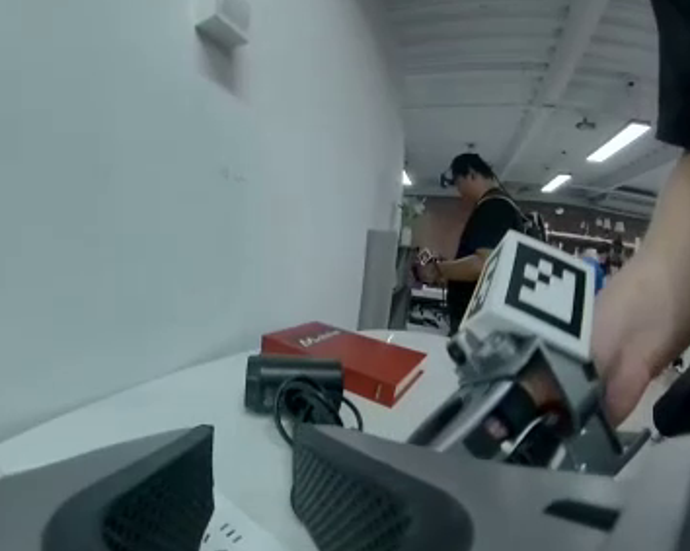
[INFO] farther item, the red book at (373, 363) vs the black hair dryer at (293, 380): The red book.
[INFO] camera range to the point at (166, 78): 11.9 inches.
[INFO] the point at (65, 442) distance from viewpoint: 6.9 inches.
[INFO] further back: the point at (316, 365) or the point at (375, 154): The point at (375, 154).
